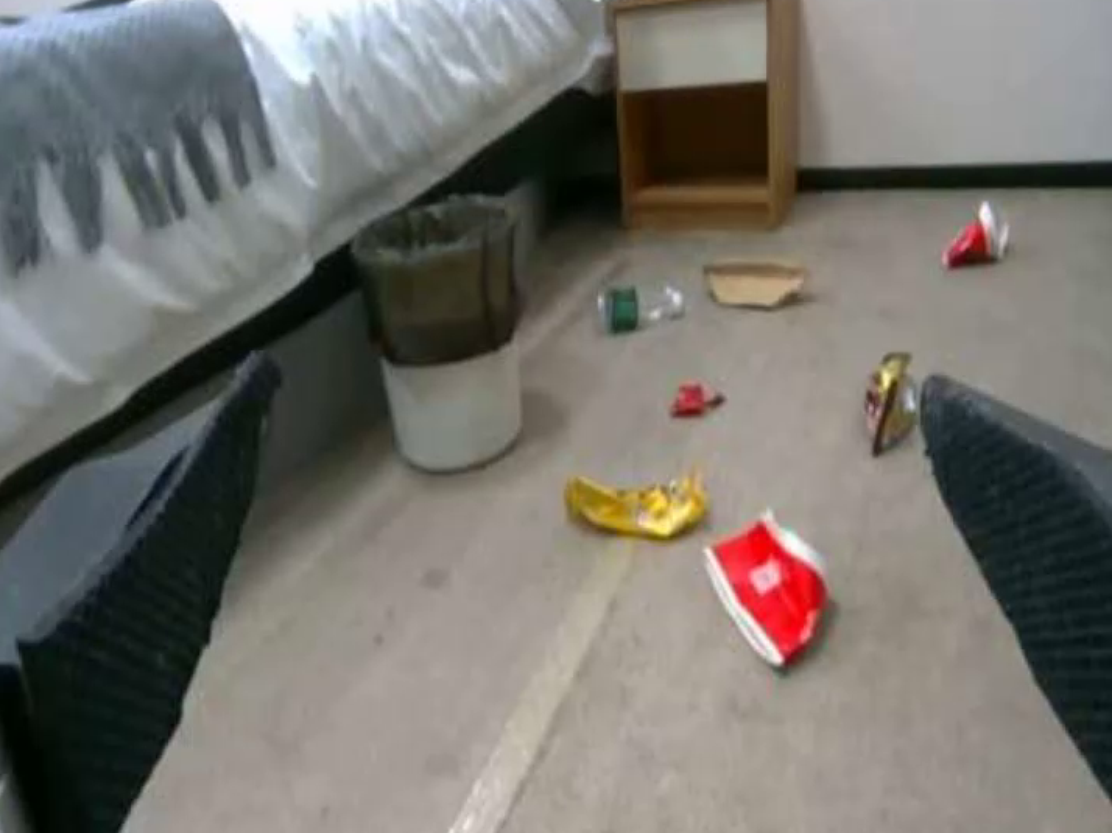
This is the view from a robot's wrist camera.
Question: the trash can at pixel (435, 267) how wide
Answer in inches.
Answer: I'd say 7.5 in.

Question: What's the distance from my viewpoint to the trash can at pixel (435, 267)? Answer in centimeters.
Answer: The camera is 101.1 cm from the trash can at pixel (435, 267).

